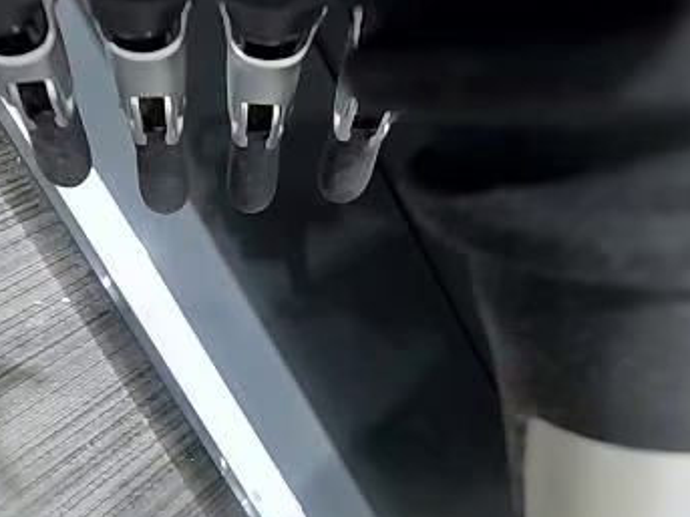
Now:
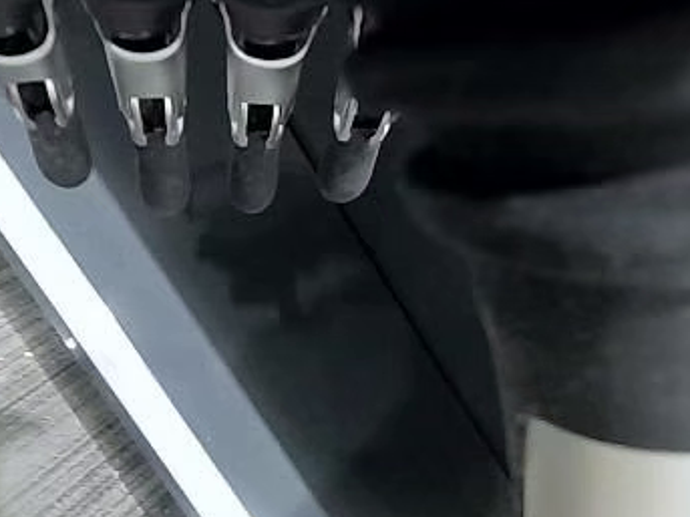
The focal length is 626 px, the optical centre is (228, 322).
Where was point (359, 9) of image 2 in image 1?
on the gripper
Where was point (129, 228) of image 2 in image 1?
hidden
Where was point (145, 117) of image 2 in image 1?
on the gripper
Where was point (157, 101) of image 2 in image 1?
on the gripper
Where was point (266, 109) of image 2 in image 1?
on the gripper
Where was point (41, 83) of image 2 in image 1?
on the gripper
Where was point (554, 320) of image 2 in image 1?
on the gripper
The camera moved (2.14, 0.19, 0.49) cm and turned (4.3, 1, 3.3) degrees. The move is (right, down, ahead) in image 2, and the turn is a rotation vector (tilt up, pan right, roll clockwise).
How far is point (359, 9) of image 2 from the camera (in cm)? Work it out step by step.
In image 1: it moves with the camera, so can't triangulate
Depth by eye ≈ 6.0 cm
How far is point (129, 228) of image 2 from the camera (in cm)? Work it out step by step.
In image 1: hidden, so can't triangulate
Depth by eye ≈ 48.1 cm
